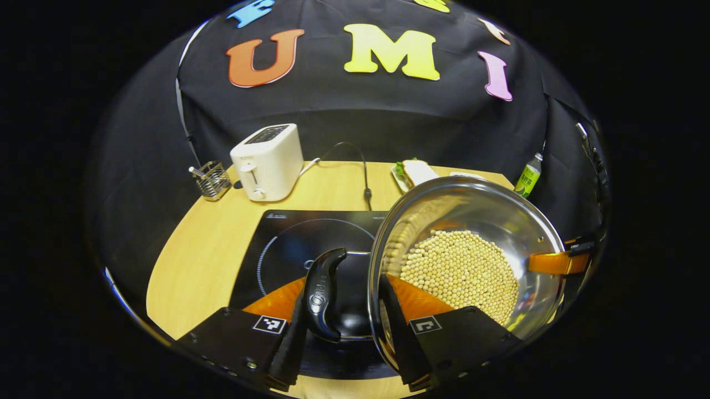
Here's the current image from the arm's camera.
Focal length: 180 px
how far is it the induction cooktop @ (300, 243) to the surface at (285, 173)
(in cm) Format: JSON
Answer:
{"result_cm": 21.7}
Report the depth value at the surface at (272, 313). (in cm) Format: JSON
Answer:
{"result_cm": 7.5}
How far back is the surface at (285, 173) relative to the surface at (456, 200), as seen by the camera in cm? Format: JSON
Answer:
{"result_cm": 20.8}
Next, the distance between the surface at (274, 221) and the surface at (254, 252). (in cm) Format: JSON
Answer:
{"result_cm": 7.6}
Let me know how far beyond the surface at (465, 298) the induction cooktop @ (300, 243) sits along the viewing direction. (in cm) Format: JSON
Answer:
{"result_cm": 12.2}
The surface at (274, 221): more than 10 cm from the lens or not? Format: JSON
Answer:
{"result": true}
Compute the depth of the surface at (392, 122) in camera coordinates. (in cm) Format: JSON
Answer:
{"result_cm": 53.2}
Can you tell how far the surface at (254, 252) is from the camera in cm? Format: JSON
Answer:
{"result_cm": 24.1}
